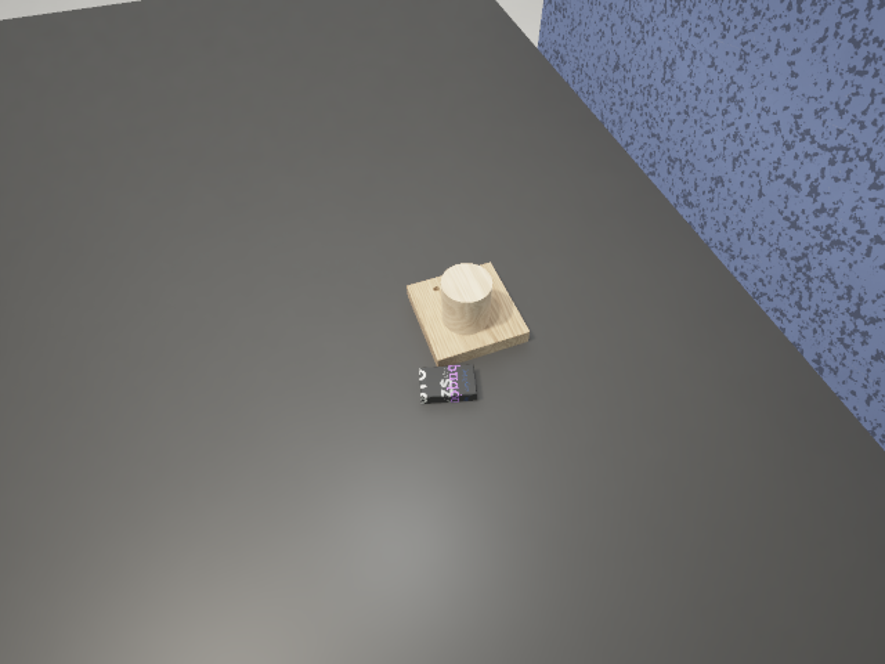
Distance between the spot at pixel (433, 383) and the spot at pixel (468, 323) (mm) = 64
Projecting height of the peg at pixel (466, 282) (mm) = 50
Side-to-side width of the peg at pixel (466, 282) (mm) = 47
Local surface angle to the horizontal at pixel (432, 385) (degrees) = 0
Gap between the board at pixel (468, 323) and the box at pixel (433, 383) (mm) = 4
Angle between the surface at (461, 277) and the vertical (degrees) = 90
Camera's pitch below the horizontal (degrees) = 54
